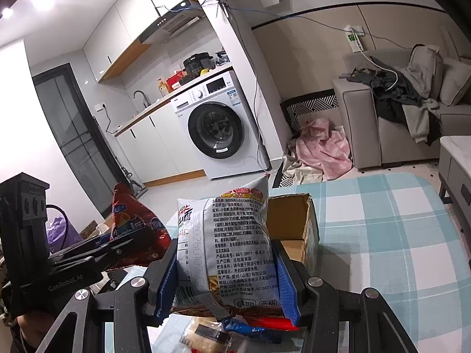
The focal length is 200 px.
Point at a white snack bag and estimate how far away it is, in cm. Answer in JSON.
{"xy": [226, 269], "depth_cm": 9.7}
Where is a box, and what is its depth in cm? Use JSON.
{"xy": [291, 214], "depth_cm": 31.6}
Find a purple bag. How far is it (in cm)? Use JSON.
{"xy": [56, 231], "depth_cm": 103.1}
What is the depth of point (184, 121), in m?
1.85
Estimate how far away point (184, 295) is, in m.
0.10
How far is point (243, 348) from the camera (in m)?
0.23
